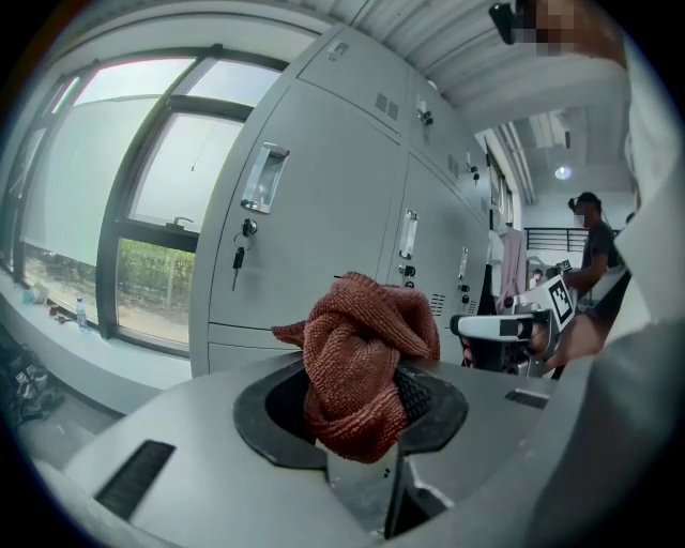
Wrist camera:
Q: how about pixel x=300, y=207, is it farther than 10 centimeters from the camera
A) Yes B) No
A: A
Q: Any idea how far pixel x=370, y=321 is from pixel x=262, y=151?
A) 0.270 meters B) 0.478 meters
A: A
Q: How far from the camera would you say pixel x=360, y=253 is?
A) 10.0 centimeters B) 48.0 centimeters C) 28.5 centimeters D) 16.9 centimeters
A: C
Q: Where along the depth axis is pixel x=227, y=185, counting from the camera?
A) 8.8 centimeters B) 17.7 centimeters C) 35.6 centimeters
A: B
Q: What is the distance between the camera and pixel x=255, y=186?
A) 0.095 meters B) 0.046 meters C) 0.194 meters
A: C
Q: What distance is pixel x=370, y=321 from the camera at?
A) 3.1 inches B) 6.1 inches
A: A
